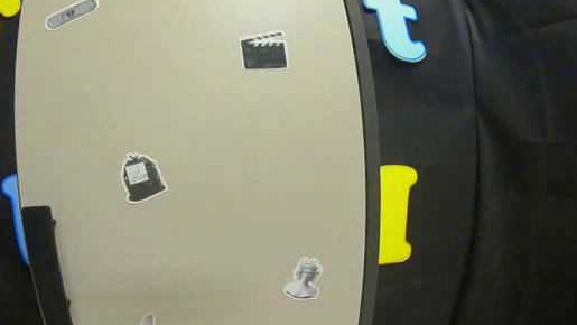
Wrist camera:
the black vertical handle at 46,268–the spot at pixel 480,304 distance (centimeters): 115.6
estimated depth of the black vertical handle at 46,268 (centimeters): 30.4
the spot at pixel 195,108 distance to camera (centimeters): 34.5
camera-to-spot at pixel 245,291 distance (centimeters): 35.3
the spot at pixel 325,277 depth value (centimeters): 36.9
